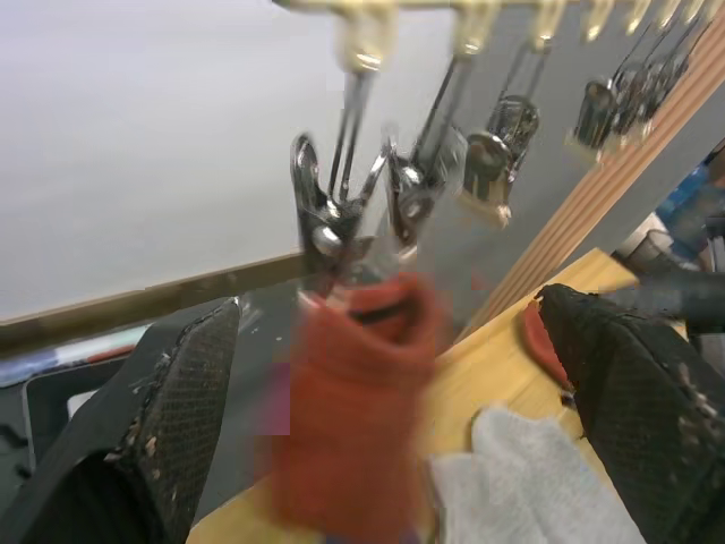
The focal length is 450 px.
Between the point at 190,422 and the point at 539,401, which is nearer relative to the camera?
the point at 190,422

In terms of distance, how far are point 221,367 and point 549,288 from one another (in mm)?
75

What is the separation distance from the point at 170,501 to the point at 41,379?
0.96m

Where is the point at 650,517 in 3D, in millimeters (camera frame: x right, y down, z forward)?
(45, 39, 69)

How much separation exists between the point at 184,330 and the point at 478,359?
0.34m

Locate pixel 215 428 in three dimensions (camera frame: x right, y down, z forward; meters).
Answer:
(-0.028, 0.030, 0.085)

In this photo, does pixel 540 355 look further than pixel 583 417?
Yes

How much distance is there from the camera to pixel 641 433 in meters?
0.07

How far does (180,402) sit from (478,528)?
0.28 m

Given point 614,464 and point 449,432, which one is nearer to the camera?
point 614,464

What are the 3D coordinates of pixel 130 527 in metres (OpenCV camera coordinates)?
(-0.033, 0.037, 0.063)

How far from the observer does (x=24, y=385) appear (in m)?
0.81

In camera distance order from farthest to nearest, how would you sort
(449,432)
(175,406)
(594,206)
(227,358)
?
1. (594,206)
2. (449,432)
3. (227,358)
4. (175,406)

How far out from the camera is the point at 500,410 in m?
0.35

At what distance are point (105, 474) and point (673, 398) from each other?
0.256ft

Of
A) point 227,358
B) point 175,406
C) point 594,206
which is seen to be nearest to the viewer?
point 175,406

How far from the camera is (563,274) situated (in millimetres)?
543

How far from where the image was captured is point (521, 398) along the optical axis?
37.0 centimetres

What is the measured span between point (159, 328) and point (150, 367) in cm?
1.2

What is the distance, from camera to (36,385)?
811 mm

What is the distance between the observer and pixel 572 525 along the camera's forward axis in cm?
29.7

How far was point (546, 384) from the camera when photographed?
0.38 m

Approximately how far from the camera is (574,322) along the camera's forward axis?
8.5 centimetres
